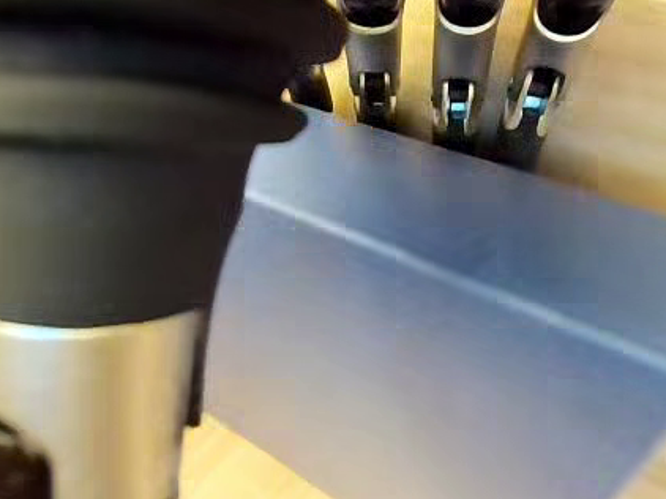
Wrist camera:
Query: How far is the folder at column 475, row 375 to pixel column 5, row 38? Report lengths in meters.
Result: 0.114
Query: Can you estimate how far pixel column 654, row 292 is from pixel column 467, row 108? Report lengths in meters.
Result: 0.067
Query: What is the depth value of pixel column 5, row 38? Report lengths in meters.
Result: 0.047
Query: How far off is pixel column 488, row 225 from whoever took this picture? Report lengths in meters.
Result: 0.113
Query: Out of the folder at column 475, row 375 and pixel column 654, row 292, which is closer in?
Result: pixel column 654, row 292
Query: distance from pixel column 567, row 81 to pixel column 546, row 466? Report lengths in meters.
Result: 0.104
Query: How much distance separates the camera from pixel column 464, row 487? Report lengths in meters.
Result: 0.162
